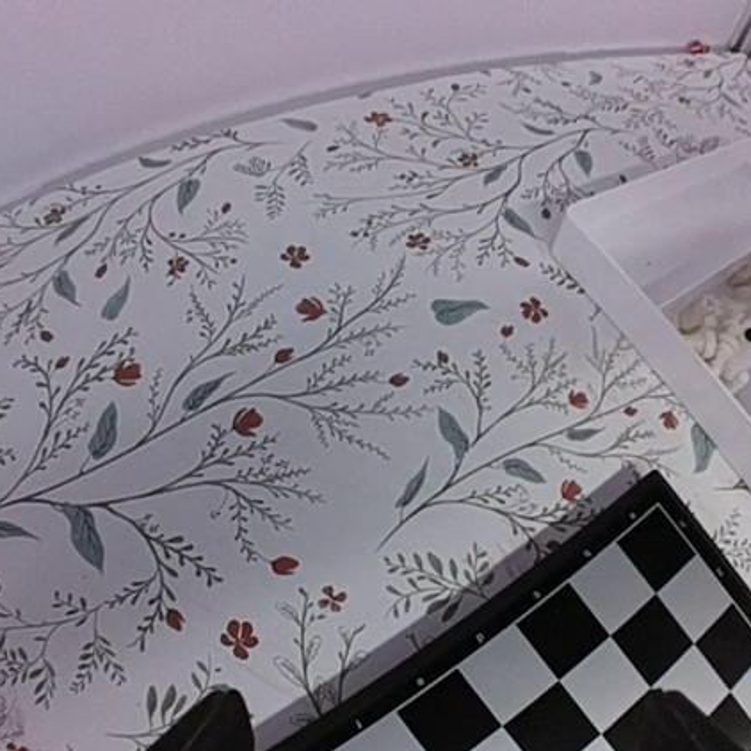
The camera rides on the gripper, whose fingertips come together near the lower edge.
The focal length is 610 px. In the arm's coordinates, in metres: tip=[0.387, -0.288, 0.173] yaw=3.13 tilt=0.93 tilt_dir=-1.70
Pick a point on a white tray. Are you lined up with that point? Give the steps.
White tray: pixel (655, 241)
Where the gripper would land, going straight down: (387, 712)
Error right in the image ≈ 0.170 m
Error up in the image ≈ 0.286 m
Image right, in the arm's axes = (cos(yaw), sin(yaw)) = (cos(3.13), sin(3.13)) = (-1.000, 0.012)
Image up, in the arm's axes = (-sin(yaw), cos(yaw)) = (-0.012, -1.000)
Move = error right × image right + error up × image up = 0.170 × (-1.000, 0.012) + 0.286 × (-0.012, -1.000) = (-0.173, -0.284) m
Target = tip + move = (0.387, -0.288) + (-0.173, -0.284) = (0.214, -0.572) m
Length of the move = √((-0.173)² + (-0.284)²) = 0.333 m
Lined up (within 0.02 m)? 0.333 ≥ 0.02, so no
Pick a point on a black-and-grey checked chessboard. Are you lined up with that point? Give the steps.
Black-and-grey checked chessboard: pixel (493, 746)
Where the gripper would land, going straight down: (387, 712)
Error right in the image ≈ 0.044 m
Error up in the image ≈ -0.014 m
Image right, in the arm's axes = (cos(yaw), sin(yaw)) = (cos(3.13), sin(3.13)) = (-1.000, 0.012)
Image up, in the arm's axes = (-sin(yaw), cos(yaw)) = (-0.012, -1.000)
Move = error right × image right + error up × image up = 0.044 × (-1.000, 0.012) + (-0.014) × (-0.012, -1.000) = (-0.044, 0.015) m
Target = tip + move = (0.387, -0.288) + (-0.044, 0.015) = (0.343, -0.273) m
Length of the move = √((-0.044)² + 0.015²) = 0.046 m
Lined up (within 0.02 m)? 0.046 ≥ 0.02, so no
